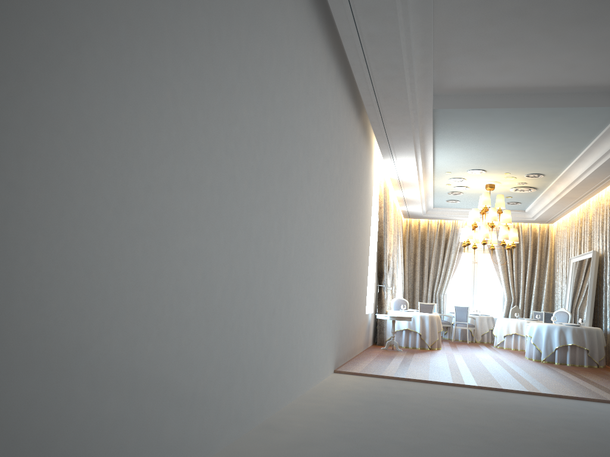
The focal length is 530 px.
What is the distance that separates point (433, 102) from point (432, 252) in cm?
1049

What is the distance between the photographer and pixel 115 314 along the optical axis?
2390mm

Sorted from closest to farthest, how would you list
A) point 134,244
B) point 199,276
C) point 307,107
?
point 134,244 < point 199,276 < point 307,107

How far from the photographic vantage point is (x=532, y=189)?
1399 cm

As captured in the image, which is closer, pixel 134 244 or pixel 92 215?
pixel 92 215

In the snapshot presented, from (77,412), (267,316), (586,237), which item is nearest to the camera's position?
(77,412)

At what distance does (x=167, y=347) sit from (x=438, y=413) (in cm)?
358

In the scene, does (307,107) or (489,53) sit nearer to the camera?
(307,107)

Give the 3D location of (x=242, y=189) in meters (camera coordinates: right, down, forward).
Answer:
(-0.46, -0.28, 3.86)

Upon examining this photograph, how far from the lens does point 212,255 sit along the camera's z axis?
3.39 m

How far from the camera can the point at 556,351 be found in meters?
11.4

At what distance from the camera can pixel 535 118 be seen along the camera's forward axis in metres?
8.91

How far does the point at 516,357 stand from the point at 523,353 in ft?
5.23

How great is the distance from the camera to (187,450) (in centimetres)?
316

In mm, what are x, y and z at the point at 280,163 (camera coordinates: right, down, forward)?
(-218, -583, 4769)

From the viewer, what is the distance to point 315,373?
259 inches

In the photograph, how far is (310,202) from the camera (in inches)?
234

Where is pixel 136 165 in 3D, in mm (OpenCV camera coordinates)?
(-797, -300, 2502)

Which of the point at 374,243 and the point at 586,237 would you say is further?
the point at 586,237

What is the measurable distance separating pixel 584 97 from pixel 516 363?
549 centimetres

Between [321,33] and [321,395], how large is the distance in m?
4.16

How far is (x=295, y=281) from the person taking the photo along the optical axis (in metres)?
5.46

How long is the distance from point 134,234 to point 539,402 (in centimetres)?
595
